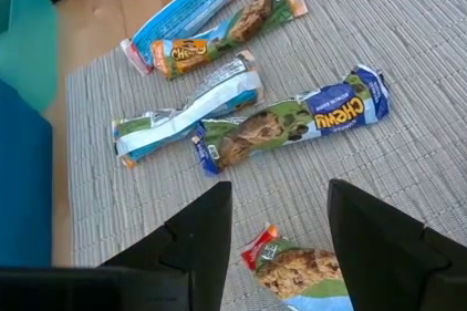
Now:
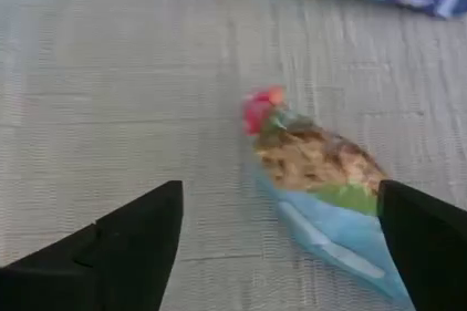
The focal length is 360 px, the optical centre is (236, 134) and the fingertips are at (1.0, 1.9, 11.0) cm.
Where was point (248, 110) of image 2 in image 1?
[246, 255]
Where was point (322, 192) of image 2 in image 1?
[310, 291]
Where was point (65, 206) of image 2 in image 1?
out of view
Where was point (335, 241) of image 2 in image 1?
out of view
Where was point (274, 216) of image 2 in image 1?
out of view
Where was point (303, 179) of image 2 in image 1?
[295, 287]
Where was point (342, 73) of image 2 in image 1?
[316, 194]
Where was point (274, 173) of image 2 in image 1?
[274, 290]
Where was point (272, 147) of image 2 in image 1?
[265, 275]
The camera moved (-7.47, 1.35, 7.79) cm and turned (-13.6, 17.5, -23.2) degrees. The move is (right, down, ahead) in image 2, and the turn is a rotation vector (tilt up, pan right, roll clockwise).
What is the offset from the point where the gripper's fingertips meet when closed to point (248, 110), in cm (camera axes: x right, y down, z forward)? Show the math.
In image 1: (246, 255)
Lens distortion: small
Corrected for the turn = (246, 255) rotated by (13.6, -17.5, 23.2) degrees = (105, 143)
Disparity in x = 105 - 248 = -143 px
Pixels from centre = 105 - 236 = -131 px
Depth = (focal length · move right - pixels from centre · move ahead) / disparity = (360 · (-7.47) - (-131) · 7.79) / (-143) = (-2689.2 - (-1020.49)) / (-143) = -1668.71 / (-143) = 11.7 cm
Right of the camera = (x - centre x) · depth / focal length = (248 - 236) · 11.7 / 360 = 0.4 cm
Down from the camera = (y - centre y) · depth / focal length = (110 - 134) · 11.7 / 360 = -0.8 cm
Offset = (right, down, depth) - fingertips = (0.4, -0.8, 11.7) - (1.0, 1.9, 11.0) = (-0.6, -2.7, 0.7) cm
Between the fingers? no
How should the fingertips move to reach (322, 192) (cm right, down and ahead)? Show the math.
In image 1: (310, 291)
Lens distortion: small
Corrected for the turn = (310, 291) rotated by (13.6, -17.5, 23.2) degrees = (153, 193)
Disparity in x = 153 - 322 = -169 px
Pixels from centre = 153 - 236 = -83 px
Depth = (focal length · move right - pixels from centre · move ahead) / disparity = (360 · (-7.47) - (-83) · 7.79) / (-169) = (-2689.2 - (-646.57)) / (-169) = -2042.63 / (-169) = 12.1 cm
Right of the camera = (x - centre x) · depth / focal length = (322 - 236) · 12.1 / 360 = 2.9 cm
Down from the camera = (y - centre y) · depth / focal length = (192 - 134) · 12.1 / 360 = 1.9 cm
Offset = (right, down, depth) - fingertips = (2.9, 1.9, 12.1) - (1.0, 1.9, 11.0) = (1.9, 0.0, 1.1) cm
Between the fingers? maybe
